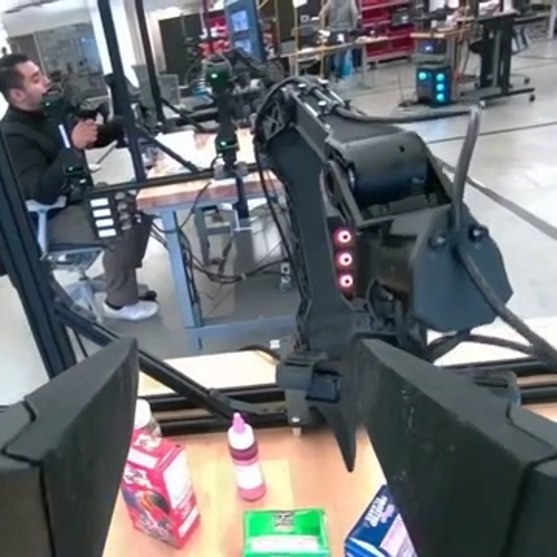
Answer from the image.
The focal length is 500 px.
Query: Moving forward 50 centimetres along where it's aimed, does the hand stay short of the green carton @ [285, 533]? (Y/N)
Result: N
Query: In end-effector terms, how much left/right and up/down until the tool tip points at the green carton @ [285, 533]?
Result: Right by 5.7 centimetres / down by 29.6 centimetres
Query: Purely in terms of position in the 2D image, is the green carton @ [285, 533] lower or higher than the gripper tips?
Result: Lower
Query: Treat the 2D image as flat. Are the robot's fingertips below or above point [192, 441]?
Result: Above
